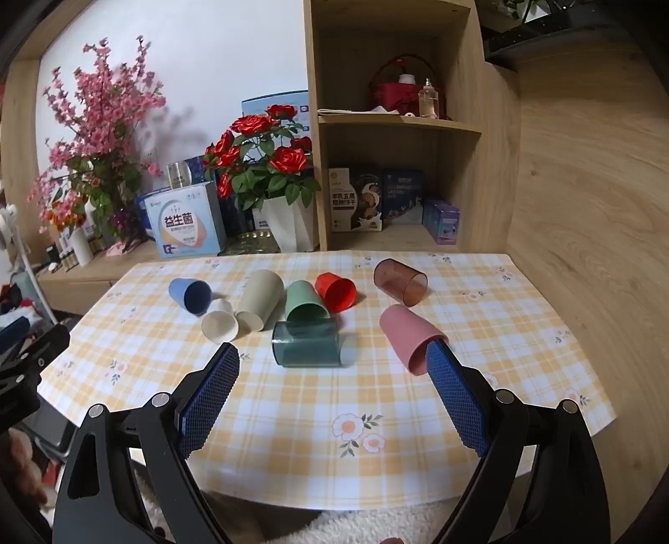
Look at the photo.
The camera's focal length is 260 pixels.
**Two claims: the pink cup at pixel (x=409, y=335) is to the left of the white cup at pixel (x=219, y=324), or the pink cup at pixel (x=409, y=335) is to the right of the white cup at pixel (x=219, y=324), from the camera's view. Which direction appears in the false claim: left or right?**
left

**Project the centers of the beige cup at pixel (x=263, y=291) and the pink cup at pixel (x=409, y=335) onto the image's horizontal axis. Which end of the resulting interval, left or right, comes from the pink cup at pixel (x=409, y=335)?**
right

